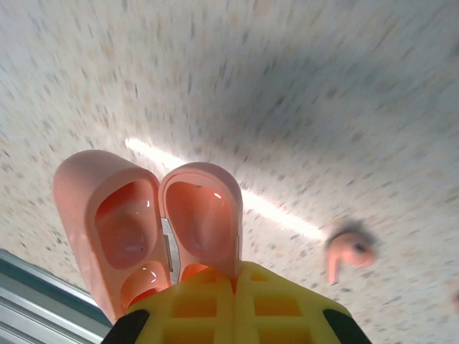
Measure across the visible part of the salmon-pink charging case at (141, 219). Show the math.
Physical size ≈ 5.1 cm
Edge pixels: (72, 246), (237, 184)
Size in pixels = √((237 − 72)² + (246 − 184)²) = 176 px
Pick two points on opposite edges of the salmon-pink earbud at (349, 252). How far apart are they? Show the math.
Physical size ≈ 2.5 cm
Edge pixels: (327, 264), (369, 242)
Size in pixels = √((369 − 327)² + (264 − 242)²) = 47 px
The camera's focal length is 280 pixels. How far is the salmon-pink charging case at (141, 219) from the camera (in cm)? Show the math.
Distance from the camera = focal length × physical size ÷ size in pixels = 280 × 5.1 ÷ 176 = 8.1 cm
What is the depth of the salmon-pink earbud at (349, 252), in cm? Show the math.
Distance from the camera = focal length × physical size ÷ size in pixels = 280 × 2.5 ÷ 47 = 14.9 cm
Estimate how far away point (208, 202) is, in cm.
7.9
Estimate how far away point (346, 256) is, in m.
0.137
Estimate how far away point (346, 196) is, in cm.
14.1
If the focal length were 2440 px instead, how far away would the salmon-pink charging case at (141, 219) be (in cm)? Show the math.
Distance from the camera = focal length × physical size ÷ size in pixels = 2440 × 5.1 ÷ 176 = 70.7 cm
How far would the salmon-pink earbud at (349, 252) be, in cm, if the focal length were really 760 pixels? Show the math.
Distance from the camera = focal length × physical size ÷ size in pixels = 760 × 2.5 ÷ 47 = 40.4 cm
